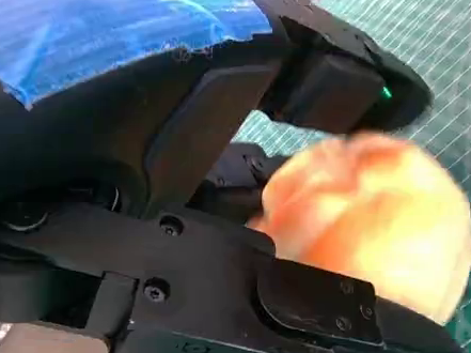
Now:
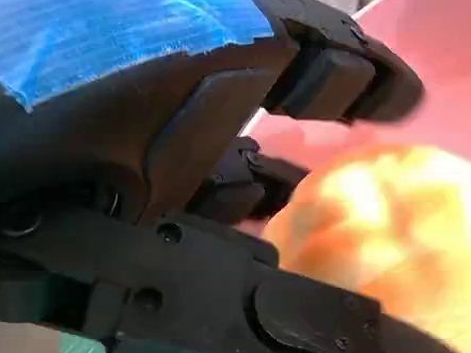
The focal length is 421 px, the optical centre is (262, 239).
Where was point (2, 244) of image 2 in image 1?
on the gripper
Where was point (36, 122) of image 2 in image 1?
on the gripper
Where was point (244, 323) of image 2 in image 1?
on the gripper
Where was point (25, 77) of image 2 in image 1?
moved
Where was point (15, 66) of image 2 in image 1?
moved
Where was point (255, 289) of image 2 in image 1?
on the gripper
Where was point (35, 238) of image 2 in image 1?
on the gripper
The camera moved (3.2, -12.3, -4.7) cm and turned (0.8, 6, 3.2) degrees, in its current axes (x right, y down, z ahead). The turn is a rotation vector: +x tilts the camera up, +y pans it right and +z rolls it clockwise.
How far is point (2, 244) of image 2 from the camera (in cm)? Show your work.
In image 1: it moves with the camera, so can't triangulate
Estimated depth ≈ 5.8 cm
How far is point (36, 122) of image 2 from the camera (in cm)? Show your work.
In image 1: it moves with the camera, so can't triangulate
Estimated depth ≈ 5.3 cm
